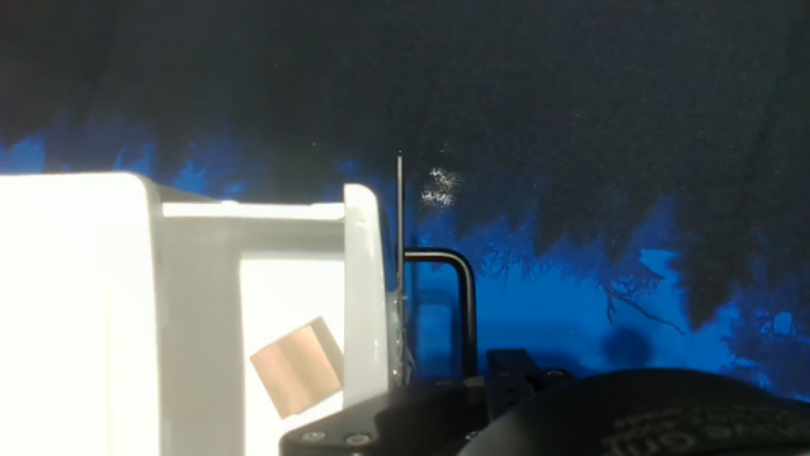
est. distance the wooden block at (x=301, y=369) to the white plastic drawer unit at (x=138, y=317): 0.079 m
